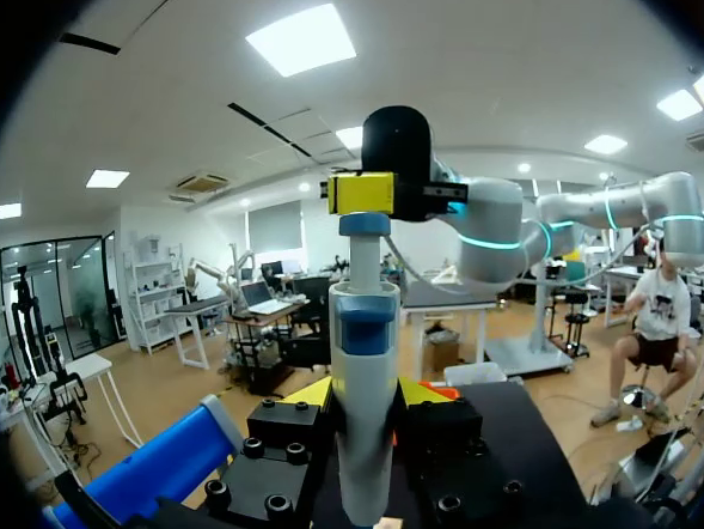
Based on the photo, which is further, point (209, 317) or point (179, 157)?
point (209, 317)

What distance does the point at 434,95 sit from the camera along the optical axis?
6.440 feet

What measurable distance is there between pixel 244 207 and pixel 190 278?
341.3 cm

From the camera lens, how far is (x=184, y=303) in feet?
13.44

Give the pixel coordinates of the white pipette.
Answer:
(362,381)

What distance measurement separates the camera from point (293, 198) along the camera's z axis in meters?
5.40

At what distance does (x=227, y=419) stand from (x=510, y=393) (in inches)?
27.16

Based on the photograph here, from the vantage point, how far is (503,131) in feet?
8.37

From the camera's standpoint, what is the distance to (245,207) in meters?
5.45

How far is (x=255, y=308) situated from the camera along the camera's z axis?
2.14 metres

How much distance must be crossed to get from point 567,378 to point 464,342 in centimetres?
134.7

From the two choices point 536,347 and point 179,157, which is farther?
point 179,157

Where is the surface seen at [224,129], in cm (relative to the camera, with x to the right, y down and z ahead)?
(-135.3, -144.3, 216.9)

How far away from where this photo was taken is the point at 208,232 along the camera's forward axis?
5.10m

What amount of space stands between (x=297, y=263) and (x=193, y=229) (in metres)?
2.54

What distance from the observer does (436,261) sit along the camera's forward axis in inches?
196.91

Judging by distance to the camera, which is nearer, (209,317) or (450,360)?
(450,360)

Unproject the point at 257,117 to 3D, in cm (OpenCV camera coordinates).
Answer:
(-95.0, -148.2, 211.9)
